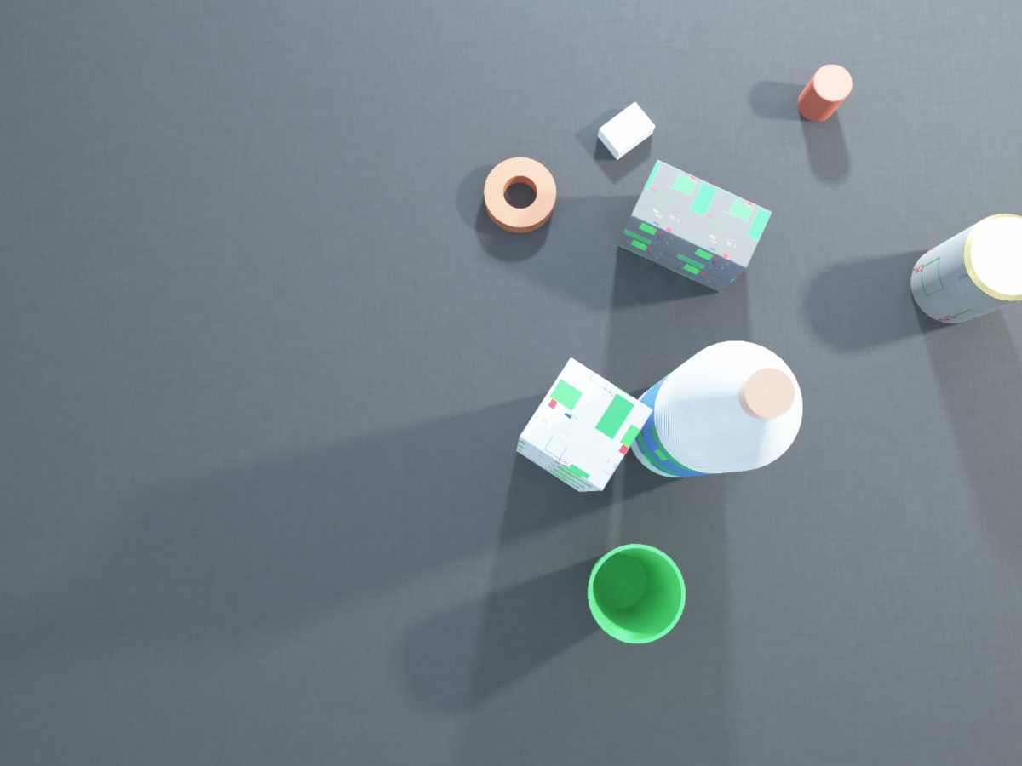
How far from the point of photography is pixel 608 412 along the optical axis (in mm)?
651

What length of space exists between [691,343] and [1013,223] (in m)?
0.283

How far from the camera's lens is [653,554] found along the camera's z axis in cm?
75.1

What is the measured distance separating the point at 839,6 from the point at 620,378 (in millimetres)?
427

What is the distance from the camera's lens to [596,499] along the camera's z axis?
849mm

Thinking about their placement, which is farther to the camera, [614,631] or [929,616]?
[929,616]

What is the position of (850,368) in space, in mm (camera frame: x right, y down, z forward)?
(316, -14, 865)

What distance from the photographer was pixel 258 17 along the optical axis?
35.56 inches

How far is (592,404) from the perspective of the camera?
65.1 centimetres

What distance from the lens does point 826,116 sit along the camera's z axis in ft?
2.893

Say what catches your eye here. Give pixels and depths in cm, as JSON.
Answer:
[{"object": "cylinder", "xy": [824, 93], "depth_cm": 84.7}, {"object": "can", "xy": [972, 271], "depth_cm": 76.5}]

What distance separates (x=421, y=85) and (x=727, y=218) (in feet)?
1.074

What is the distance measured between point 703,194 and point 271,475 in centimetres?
45.9

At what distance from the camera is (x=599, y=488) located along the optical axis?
64.9 centimetres

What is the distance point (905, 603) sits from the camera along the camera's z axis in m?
0.839

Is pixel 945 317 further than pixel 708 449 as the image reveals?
Yes

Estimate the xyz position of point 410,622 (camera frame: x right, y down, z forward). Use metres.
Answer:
(-0.090, 0.216, 0.835)
